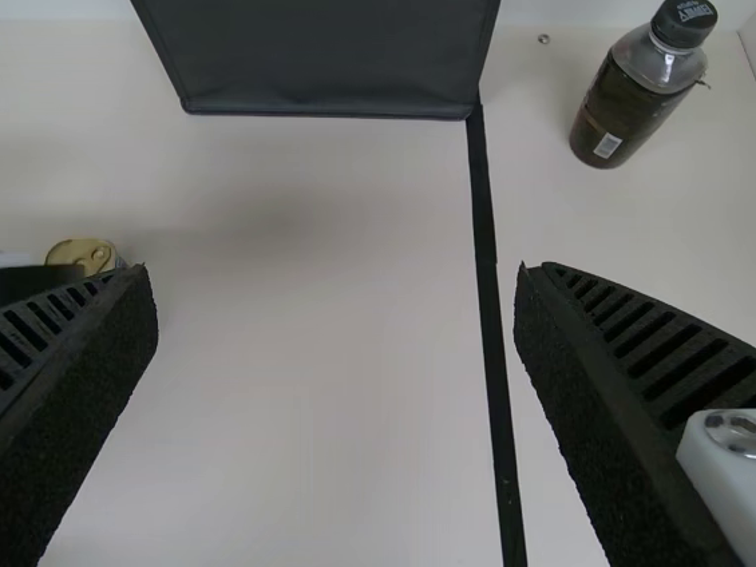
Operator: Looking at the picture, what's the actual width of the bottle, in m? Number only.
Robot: 0.069
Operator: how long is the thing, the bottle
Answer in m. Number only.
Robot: 0.164
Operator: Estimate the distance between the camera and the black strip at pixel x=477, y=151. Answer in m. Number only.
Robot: 0.521
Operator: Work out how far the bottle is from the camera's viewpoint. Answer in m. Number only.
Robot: 0.400
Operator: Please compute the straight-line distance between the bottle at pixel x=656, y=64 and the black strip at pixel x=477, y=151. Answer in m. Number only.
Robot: 0.173
